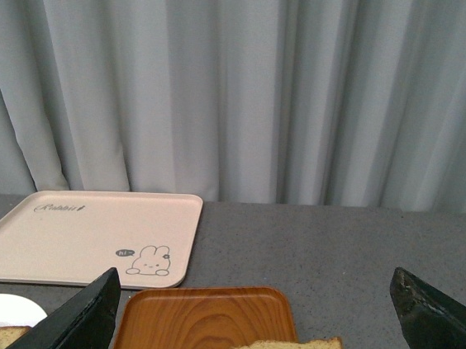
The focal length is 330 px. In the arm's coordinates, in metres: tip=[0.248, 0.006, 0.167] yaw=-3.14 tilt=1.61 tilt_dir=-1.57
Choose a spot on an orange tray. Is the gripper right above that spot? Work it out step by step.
Orange tray: pixel (176, 332)
Going straight down, the gripper lands: below the picture
Offset right in the picture: about -0.074 m
Offset up in the picture: about 0.211 m
Picture right, in the arm's axes = (cos(yaw), sin(yaw)) = (cos(-3.14), sin(-3.14)) = (-1.000, -0.002)
Picture up, in the arm's axes = (-sin(yaw), cos(yaw)) = (0.002, -1.000)
Move = offset right * picture right + offset up * picture up = -0.074 * (-1.000, -0.002) + 0.211 * (0.002, -1.000) = (0.074, -0.211) m
Target = tip + move = (0.248, 0.006) + (0.074, -0.211) = (0.322, -0.205) m
Distance to move = sqrt(0.074^2 + (-0.211)^2) = 0.224 m
Lined up (within 0.02 m)? 0.224 >= 0.02, so no
